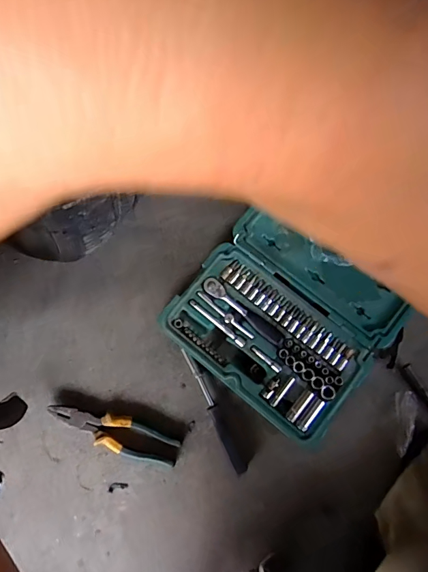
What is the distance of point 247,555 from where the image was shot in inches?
22.34

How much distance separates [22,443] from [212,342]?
31.0 cm

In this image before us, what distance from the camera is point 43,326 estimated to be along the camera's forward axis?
0.64 m

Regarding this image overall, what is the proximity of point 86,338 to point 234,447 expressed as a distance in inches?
10.83

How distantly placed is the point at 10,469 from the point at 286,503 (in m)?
0.40

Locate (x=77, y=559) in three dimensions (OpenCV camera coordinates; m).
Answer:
(-0.190, 0.380, 0.567)

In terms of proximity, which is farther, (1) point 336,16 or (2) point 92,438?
(1) point 336,16

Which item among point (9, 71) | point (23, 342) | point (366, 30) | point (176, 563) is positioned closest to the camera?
point (9, 71)

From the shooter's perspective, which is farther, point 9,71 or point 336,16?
point 336,16

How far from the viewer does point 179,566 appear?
57.0 centimetres

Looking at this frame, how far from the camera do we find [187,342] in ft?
1.95

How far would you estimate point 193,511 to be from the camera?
0.58 meters

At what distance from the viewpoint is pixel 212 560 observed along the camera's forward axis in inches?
22.42

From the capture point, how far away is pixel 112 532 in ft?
1.89

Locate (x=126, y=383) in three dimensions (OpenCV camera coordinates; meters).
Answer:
(-0.132, 0.148, 0.615)

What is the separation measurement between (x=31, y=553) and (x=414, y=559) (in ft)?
1.72

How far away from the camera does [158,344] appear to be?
2.070 ft

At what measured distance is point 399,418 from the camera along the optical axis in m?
0.60

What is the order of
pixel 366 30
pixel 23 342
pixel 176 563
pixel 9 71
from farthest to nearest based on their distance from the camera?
pixel 366 30 > pixel 23 342 > pixel 176 563 > pixel 9 71

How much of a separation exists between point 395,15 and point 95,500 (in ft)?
3.19

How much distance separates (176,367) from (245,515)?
0.754 ft

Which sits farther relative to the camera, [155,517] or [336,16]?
[336,16]

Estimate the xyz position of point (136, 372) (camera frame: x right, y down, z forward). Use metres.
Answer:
(-0.118, 0.131, 0.620)
